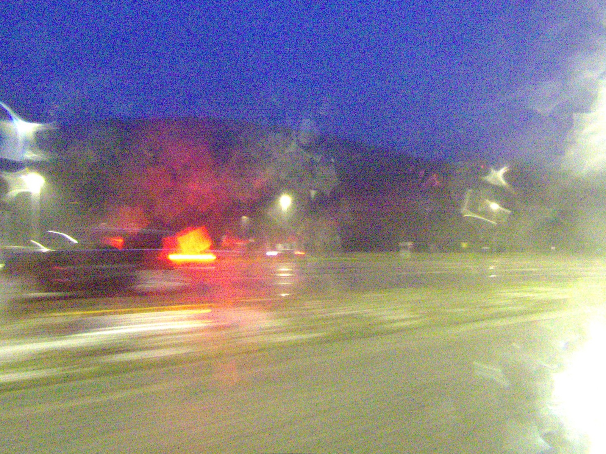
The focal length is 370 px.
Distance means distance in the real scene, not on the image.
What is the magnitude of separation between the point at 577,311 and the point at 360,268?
26.4 ft

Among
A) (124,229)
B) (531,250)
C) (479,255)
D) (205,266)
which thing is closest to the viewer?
(124,229)

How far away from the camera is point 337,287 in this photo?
9.77 metres

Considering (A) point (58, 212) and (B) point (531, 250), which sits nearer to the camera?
(A) point (58, 212)

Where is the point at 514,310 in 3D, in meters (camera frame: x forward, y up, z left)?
(7.09, -1.49, -3.92)

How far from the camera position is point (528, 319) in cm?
684

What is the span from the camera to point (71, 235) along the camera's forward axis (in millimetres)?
7334

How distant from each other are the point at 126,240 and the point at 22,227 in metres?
1.82

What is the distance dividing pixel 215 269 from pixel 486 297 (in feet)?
19.9

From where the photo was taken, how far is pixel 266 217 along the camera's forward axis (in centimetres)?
6839

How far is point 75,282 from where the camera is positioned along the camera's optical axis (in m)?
7.25

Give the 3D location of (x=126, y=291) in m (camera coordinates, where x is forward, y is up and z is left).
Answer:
(8.09, -1.36, 3.92)

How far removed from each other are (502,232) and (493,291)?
24.7m

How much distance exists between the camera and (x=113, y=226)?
7914 mm

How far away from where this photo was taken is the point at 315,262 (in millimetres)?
17157

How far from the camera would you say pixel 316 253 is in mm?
24255

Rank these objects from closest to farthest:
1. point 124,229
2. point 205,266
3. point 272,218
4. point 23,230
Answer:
point 23,230 → point 124,229 → point 205,266 → point 272,218

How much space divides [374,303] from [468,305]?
6.15 feet

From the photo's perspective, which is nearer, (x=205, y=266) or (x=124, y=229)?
(x=124, y=229)

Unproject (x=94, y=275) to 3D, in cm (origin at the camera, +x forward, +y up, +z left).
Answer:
(737, -95, 422)

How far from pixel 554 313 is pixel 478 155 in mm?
29155

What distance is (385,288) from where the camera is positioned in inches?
347

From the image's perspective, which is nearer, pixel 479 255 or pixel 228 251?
pixel 228 251
